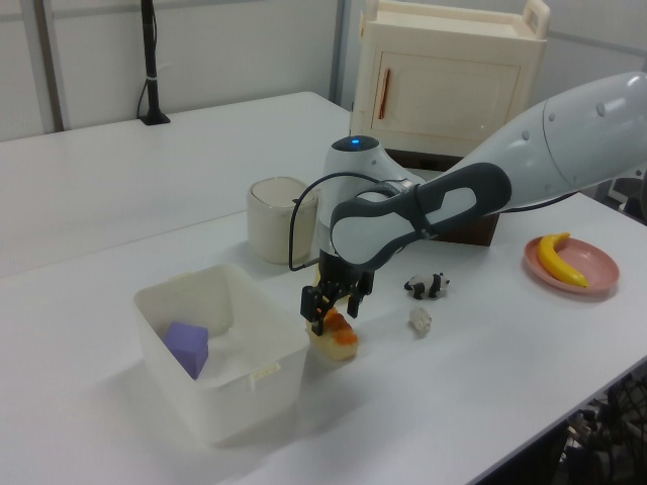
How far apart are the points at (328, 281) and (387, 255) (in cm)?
22.1
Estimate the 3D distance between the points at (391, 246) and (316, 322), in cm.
30.5
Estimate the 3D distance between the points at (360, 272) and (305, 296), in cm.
9.7
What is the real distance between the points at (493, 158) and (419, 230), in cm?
12.4
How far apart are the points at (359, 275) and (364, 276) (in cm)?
6.7
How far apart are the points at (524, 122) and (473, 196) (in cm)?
9.8
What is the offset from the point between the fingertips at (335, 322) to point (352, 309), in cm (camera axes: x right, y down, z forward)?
3.1, -2.1, 1.5
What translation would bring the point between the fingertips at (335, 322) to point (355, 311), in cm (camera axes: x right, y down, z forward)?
3.6, -1.8, 1.0
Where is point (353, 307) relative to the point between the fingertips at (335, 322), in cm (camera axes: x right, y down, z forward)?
3.2, -2.6, 1.1
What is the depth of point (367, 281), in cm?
106.7
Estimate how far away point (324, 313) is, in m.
1.02
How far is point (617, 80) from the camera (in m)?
0.63
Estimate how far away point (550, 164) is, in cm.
66.4
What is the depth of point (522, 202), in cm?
70.2
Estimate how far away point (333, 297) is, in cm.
101.3
